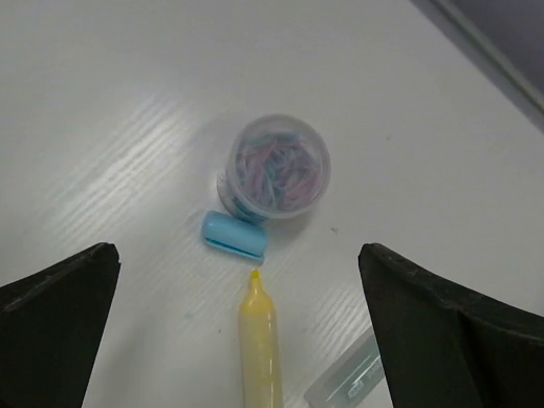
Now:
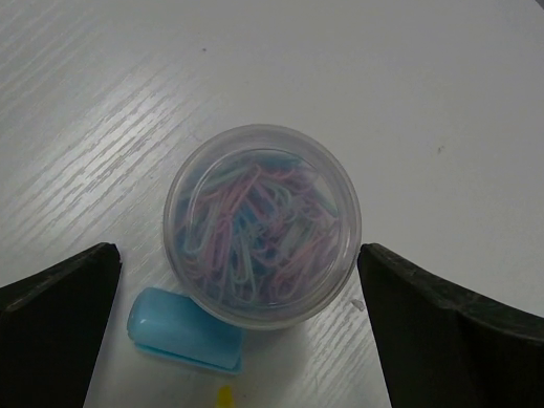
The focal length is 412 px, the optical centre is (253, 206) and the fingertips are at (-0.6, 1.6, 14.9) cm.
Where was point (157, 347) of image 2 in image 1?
[218, 241]
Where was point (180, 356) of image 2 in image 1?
[231, 247]
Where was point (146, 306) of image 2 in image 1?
[211, 218]
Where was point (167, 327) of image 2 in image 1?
[223, 229]
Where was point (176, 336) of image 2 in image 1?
[228, 234]
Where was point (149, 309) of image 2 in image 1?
[213, 220]
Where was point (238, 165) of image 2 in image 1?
[264, 138]
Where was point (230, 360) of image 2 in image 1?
[258, 250]
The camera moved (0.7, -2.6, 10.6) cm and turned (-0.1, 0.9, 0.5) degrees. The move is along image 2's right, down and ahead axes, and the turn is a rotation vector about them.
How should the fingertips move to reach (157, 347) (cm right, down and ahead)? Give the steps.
Match in image 1: (218, 241)
Lens distortion: small
Corrected for the turn = (218, 241) rotated by (0.1, -0.9, -0.5) degrees = (212, 241)
Shift in y = 241 − 347 = -106 px
Pixels from centre = 241 − 206 = 35 px
Depth = (focal length × move down − pixels from centre × move ahead) / shift = (412 × (-2.6) − 35 × 10.6) / (-106) = (-1071.2 − 371) / (-106) = -1442.2 / (-106) = 13.6 cm
Right of the camera = (x − centre x) × depth / focal length = (157 − 253) × 13.6 / 412 = -3.2 cm
Down from the camera = (y − centre y) × depth / focal length = (347 − 206) × 13.6 / 412 = 4.7 cm
Offset = (right, down, depth) − fingertips = (-3.2, 4.7, 13.6) − (-0.6, 1.6, 14.9) = (-2.6, 3.1, -1.3) cm
Between the fingers? maybe
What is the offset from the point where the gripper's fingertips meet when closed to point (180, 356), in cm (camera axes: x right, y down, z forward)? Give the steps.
Match in image 1: (231, 247)
Lens distortion: small
Corrected for the turn = (231, 247) rotated by (0.1, -0.9, -0.5) degrees = (225, 247)
Shift in y = 247 − 356 = -109 px
Pixels from centre = 247 − 206 = 41 px
Depth = (focal length × move down − pixels from centre × move ahead) / shift = (412 × (-2.6) − 41 × 10.6) / (-109) = (-1071.2 − 434.6) / (-109) = -1505.8 / (-109) = 13.8 cm
Right of the camera = (x − centre x) × depth / focal length = (180 − 253) × 13.8 / 412 = -2.4 cm
Down from the camera = (y − centre y) × depth / focal length = (356 − 206) × 13.8 / 412 = 5.0 cm
Offset = (right, down, depth) − fingertips = (-2.4, 5.0, 13.8) − (-0.6, 1.6, 14.9) = (-1.8, 3.4, -1.1) cm
Between the fingers? maybe
